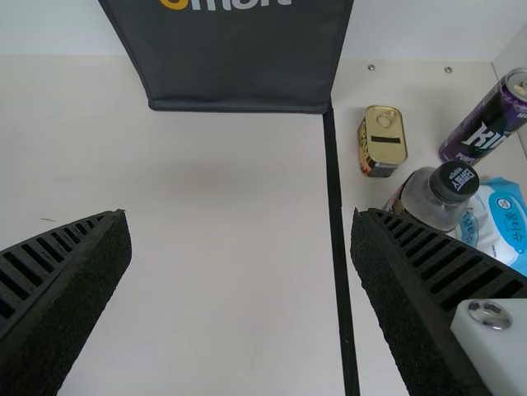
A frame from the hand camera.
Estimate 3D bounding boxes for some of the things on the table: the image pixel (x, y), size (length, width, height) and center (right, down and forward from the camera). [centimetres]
gold rectangular tin can: [382, 143]; [10.3, 6.2, 4.6]; [17.5, -8.1, 49.3] cm

